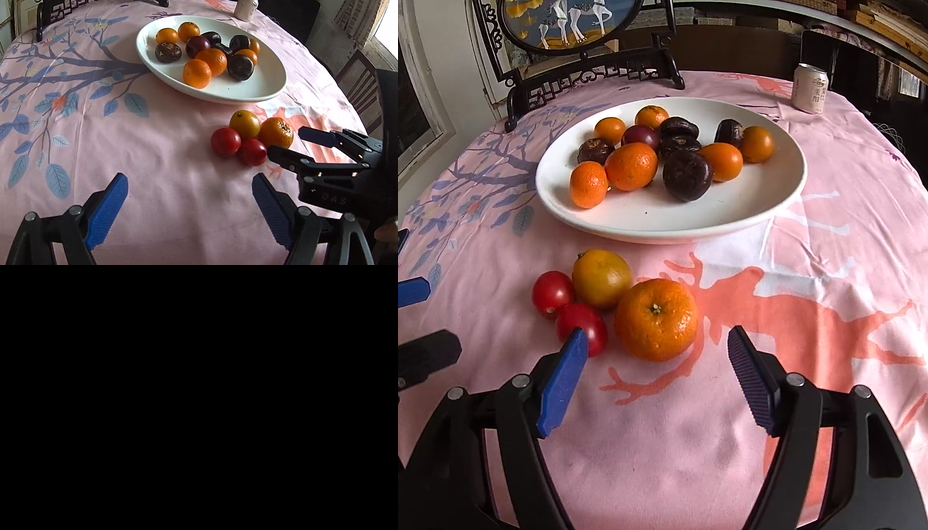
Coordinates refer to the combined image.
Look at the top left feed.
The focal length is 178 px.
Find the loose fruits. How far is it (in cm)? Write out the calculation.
Pixel: (247, 131)
Opposite edges: (234, 113), (257, 135)
Span in pixels = √((257 − 234)² + (135 − 113)²) = 32 px
Physical span ≈ 3.6 cm
Depth = focal length × physical span / span in pixels = 178 × 3.6 / 32 = 20.0 cm
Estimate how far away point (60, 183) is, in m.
0.135
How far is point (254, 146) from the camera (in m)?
0.175
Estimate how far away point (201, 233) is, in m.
0.138
